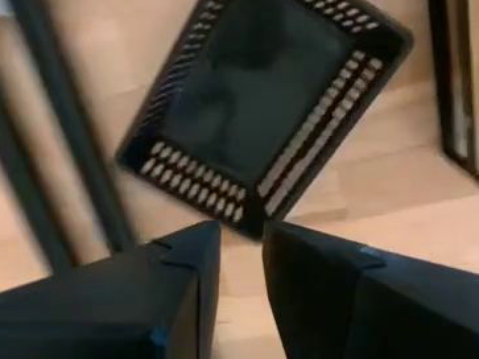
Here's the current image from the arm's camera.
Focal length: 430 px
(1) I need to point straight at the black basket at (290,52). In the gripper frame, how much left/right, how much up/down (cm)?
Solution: 5.0 cm to the right and 3.0 cm up
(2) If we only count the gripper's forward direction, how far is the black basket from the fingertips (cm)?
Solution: Approx. 20.3 cm
